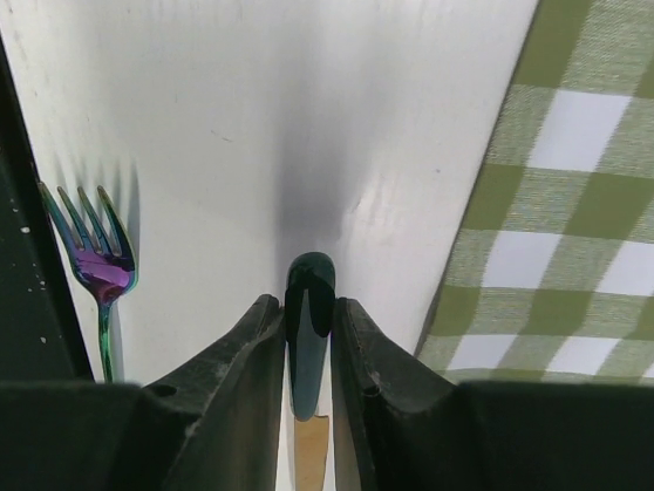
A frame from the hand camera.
depth check: the surface at 513,308 vs the surface at 329,176, which is farther -> My answer is the surface at 513,308.
Given the surface at 138,115 and the surface at 1,229, return the one farther from the camera. -> I think the surface at 1,229.
The surface at 203,28 or the surface at 533,216, which one's closer? -> The surface at 203,28 is closest.
How much distance separates the camera from the surface at 135,182? -> That's 14.7 cm.
Estimate how far the surface at 1,229 lies from the surface at 203,28 in the physical scene. -> ~10.2 cm
Find the distance between the surface at 533,216 and the surface at 513,308. -> I get 4.4 cm.
Any idea how far the surface at 329,176 is from the surface at 138,115? -> Best guess: 6.0 cm.
